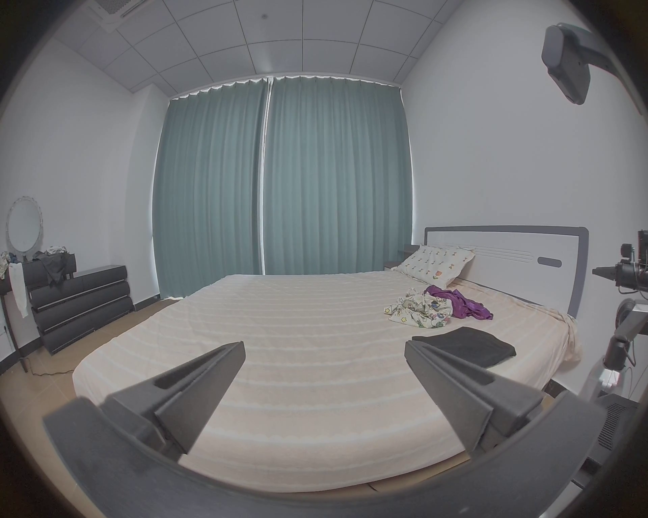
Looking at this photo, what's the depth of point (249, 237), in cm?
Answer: 185 centimetres.
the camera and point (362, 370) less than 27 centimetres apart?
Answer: No.
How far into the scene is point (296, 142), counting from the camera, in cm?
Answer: 175 centimetres.
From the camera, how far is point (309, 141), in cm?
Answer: 176 centimetres.
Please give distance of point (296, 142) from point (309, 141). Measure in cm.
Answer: 16 centimetres.
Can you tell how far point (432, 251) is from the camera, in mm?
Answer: 1453 millimetres.
